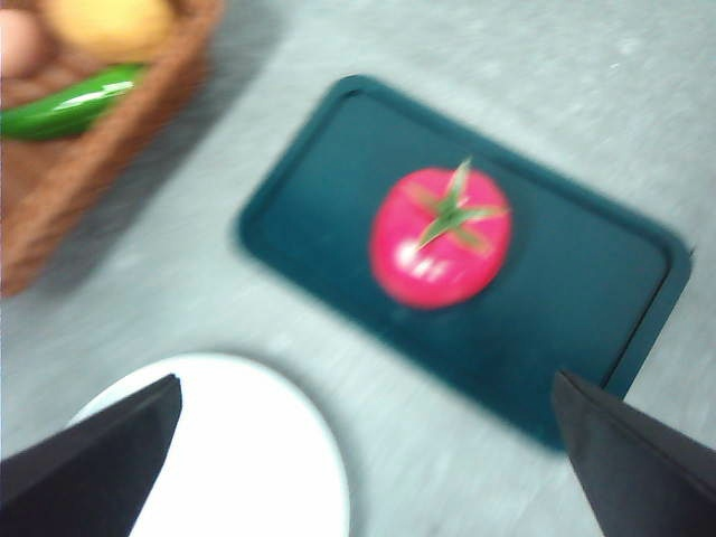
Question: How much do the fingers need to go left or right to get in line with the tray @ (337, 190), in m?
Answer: left by 0.021 meters

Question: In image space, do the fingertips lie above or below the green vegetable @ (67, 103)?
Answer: below

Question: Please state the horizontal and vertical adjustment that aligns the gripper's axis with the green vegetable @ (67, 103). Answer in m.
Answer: left by 0.202 meters; up by 0.052 meters

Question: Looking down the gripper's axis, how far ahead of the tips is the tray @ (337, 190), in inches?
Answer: approximately 9.5 inches

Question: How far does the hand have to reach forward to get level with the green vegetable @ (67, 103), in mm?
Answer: approximately 255 millimeters

